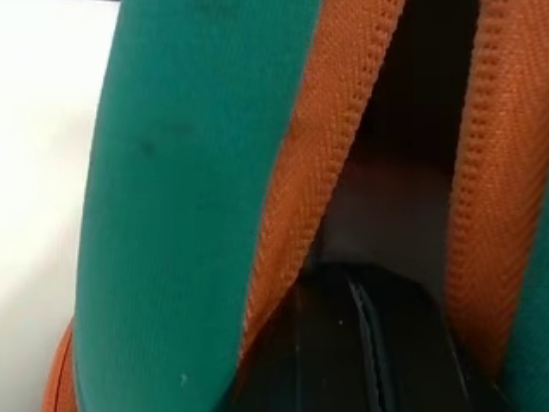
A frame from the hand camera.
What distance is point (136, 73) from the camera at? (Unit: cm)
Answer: 7.4 centimetres
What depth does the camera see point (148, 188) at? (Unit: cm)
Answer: 7.4 centimetres
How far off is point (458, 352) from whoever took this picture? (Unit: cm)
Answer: 7.4 centimetres
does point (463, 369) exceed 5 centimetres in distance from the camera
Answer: Yes
